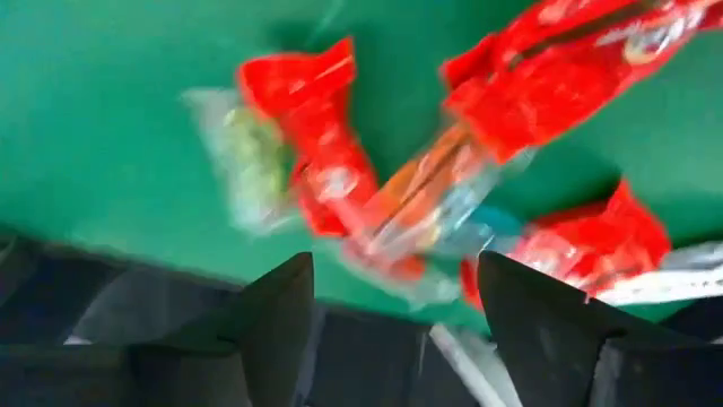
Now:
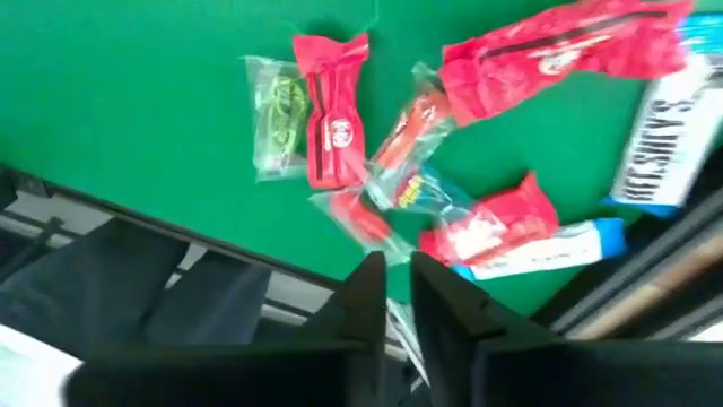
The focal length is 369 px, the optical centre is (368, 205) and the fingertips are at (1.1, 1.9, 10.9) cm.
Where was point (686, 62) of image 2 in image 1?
out of view
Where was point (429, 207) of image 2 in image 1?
[465, 243]
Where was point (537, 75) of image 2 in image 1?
[620, 67]
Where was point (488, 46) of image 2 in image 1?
[518, 46]
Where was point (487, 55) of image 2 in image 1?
[520, 60]
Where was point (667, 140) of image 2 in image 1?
out of view
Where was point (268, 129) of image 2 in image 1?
[241, 178]
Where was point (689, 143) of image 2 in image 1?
out of view
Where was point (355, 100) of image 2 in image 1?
[350, 129]
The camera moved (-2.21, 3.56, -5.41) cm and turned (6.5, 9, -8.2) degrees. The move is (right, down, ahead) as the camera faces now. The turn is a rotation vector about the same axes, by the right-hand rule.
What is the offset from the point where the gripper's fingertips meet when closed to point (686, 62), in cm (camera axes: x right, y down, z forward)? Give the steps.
Match in image 1: out of view, so can't triangulate
Depth ≈ 13.5 cm
Right of the camera ≈ 11.8 cm
Down from the camera ≈ -5.3 cm
From the fingertips = (right, down, depth) - fingertips = (11.8, -5.3, 13.5) - (1.1, 1.9, 10.9) = (10.7, -7.2, 2.6) cm
Would the fingertips close on that exact spot? no
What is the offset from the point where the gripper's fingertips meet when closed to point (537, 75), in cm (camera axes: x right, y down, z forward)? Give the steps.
Match in image 1: (620, 67)
Lens distortion: small
With the camera's turn undone = (620, 67) rotated by (-6.5, -9, 8.2) degrees = (549, 151)
Disparity in y = 151 - 75 = 76 px
Pixels from centre = 151 - 205 = -54 px
Depth = (focal length · move down - pixels from centre · move ahead) / disparity = (369 · 3.56 - (-54) · (-5.41)) / 76 = (1313.64 - 292.14) / 76 = 1021.5 / 76 = 13.4 cm
Right of the camera = (x - centre x) · depth / focal length = (537 - 368) · 13.4 / 369 = 6.1 cm
Down from the camera = (y - centre y) · depth / focal length = (75 - 205) · 13.4 / 369 = -4.7 cm
From the fingertips = (right, down, depth) - fingertips = (6.1, -4.7, 13.4) - (1.1, 1.9, 10.9) = (5.0, -6.6, 2.5) cm
Would the fingertips close on that exact spot? no
